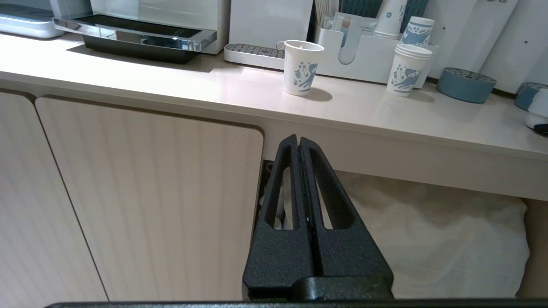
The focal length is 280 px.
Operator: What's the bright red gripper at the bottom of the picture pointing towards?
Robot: The gripper is black, not red; it points towards the counter.
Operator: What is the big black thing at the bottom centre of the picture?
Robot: It is the robot's gripper, with its two fingers close together.
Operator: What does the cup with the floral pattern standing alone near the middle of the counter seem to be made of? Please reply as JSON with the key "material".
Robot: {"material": "paper"}
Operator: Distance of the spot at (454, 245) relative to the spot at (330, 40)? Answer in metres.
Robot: 0.623 m
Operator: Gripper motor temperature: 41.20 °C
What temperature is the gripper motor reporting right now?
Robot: 41.20 °C
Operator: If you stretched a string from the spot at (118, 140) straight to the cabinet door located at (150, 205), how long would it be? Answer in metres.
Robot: 0.163 m
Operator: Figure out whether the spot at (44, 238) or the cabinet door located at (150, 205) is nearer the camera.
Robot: the cabinet door located at (150, 205)
